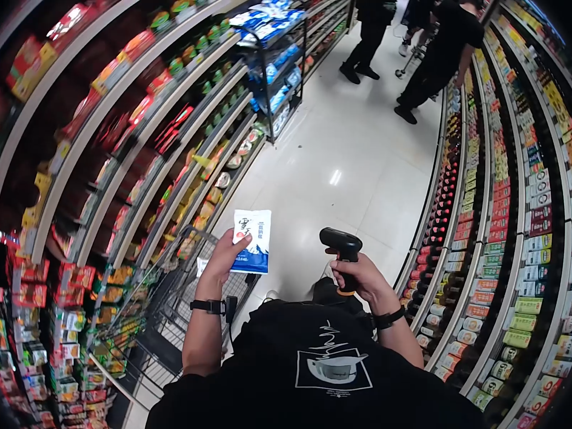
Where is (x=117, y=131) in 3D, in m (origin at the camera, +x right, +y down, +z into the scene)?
(-0.543, -0.272, 0.515)

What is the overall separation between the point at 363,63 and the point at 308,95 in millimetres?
862

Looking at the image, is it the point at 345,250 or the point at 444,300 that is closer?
the point at 345,250

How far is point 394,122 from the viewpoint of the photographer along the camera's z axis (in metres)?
1.902

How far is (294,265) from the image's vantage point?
166.1cm

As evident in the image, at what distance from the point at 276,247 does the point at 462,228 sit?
137.5 cm

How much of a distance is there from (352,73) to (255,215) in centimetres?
223.0

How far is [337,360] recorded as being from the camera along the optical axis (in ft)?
0.913

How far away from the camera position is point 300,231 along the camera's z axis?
5.667ft

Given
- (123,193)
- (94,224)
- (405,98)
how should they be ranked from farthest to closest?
(405,98)
(123,193)
(94,224)

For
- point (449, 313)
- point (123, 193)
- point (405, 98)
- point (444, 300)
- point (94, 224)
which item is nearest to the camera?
point (94, 224)

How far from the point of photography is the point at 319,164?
188.5 centimetres

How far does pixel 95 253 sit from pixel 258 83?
1.238 metres

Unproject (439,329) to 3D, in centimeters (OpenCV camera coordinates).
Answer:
(83.1, 61.2, 83.5)

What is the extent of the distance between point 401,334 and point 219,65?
3.968ft

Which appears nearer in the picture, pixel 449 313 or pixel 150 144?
pixel 150 144

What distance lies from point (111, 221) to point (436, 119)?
3.108 metres

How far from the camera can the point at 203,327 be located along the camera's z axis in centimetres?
43.8

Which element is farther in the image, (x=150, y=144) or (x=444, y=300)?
(x=444, y=300)

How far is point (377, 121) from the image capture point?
6.240ft

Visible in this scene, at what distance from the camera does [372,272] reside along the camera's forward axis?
17.81 inches

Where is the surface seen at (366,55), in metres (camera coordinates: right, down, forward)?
(0.907, -1.752, 1.835)

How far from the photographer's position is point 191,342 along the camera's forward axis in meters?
0.407
